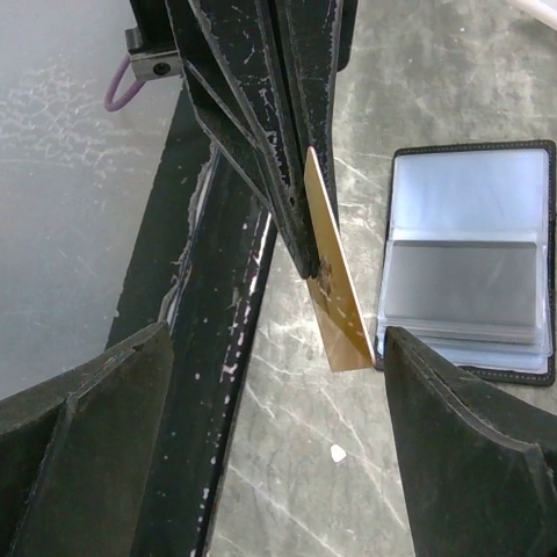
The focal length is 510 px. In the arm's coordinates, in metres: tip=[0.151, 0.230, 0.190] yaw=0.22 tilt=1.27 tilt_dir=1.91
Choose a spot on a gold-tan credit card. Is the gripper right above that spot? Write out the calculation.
Gold-tan credit card: at (333, 319)
Going straight down, the gripper lands at: (386, 411)
Offset right in the picture ≈ 0.016 m (as if seen from straight overhead; perspective puts the point's pixel left of the landing spot)
Offset up in the picture ≈ 0.007 m
Picture right, in the arm's axes = (cos(yaw), sin(yaw)) = (cos(0.22), sin(0.22)) = (0.976, 0.218)
Picture up, in the arm's axes = (-sin(yaw), cos(yaw)) = (-0.218, 0.976)
Move = offset right × picture right + offset up × picture up = 0.016 × (0.976, 0.218) + 0.007 × (-0.218, 0.976) = (0.014, 0.010) m
Target = tip + move = (0.151, 0.230) + (0.014, 0.010) = (0.165, 0.240) m
Length of the move = √(0.014² + 0.010²) = 0.017 m
Lined up (within 0.02 m)? 0.017 < 0.02, so yes
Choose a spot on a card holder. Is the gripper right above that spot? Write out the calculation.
Card holder: at (467, 279)
Going straight down, the gripper lands at: (386, 411)
Offset right in the picture ≈ 0.056 m
Offset up in the picture ≈ 0.073 m
Picture right, in the arm's axes = (cos(yaw), sin(yaw)) = (cos(0.22), sin(0.22)) = (0.976, 0.218)
Picture up, in the arm's axes = (-sin(yaw), cos(yaw)) = (-0.218, 0.976)
Move = offset right × picture right + offset up × picture up = 0.056 × (0.976, 0.218) + 0.073 × (-0.218, 0.976) = (0.039, 0.083) m
Target = tip + move = (0.151, 0.230) + (0.039, 0.083) = (0.190, 0.313) m
Length of the move = √(0.039² + 0.083²) = 0.092 m
Lined up (within 0.02 m)? 0.092 ≥ 0.02, so no
